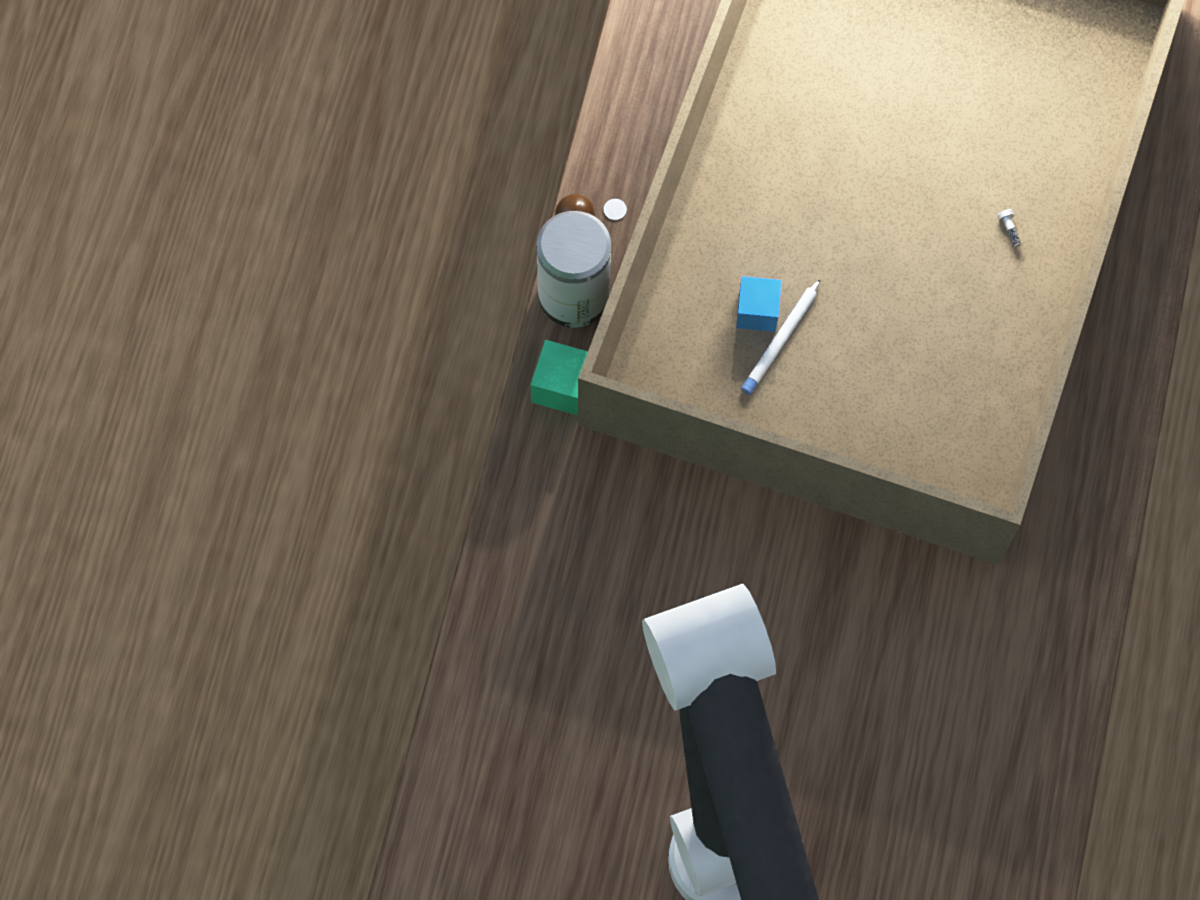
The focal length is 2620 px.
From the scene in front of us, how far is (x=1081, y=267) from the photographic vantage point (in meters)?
2.44

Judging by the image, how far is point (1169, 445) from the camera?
331.5 cm

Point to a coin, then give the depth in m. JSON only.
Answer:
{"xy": [615, 209], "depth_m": 2.460}

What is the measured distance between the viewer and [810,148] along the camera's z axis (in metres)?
2.48

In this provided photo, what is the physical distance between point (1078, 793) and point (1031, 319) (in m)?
0.44

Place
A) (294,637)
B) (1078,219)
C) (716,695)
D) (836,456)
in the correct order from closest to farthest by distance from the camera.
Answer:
(716,695), (836,456), (1078,219), (294,637)

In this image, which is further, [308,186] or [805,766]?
[308,186]

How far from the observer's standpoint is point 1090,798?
7.484 feet

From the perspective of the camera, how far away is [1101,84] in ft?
8.22

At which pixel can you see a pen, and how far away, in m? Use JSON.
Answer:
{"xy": [780, 339], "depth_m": 2.406}

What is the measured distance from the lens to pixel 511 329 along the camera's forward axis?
3.36 meters

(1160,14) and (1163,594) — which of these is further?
(1163,594)

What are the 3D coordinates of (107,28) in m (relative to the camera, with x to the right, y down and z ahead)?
(-0.656, -0.562, 3.497)

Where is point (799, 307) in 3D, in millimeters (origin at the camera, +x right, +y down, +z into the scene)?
(184, -131, 2417)

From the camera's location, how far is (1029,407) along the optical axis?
2.40m

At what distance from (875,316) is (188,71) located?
4.509 ft

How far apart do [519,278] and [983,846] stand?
132.4cm

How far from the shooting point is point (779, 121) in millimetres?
2491

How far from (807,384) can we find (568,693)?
0.36 metres
